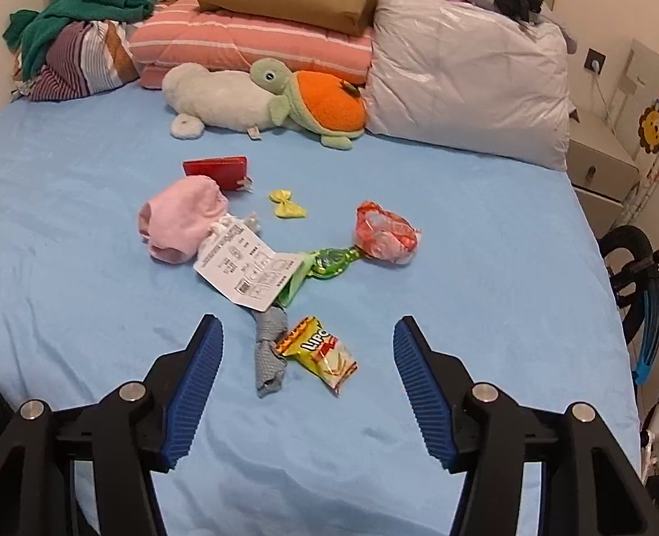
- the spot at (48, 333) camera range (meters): 0.353
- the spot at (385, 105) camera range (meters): 0.644
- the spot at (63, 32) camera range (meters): 0.624
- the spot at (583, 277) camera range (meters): 0.511
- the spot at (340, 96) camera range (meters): 0.625
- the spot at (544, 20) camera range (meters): 0.541
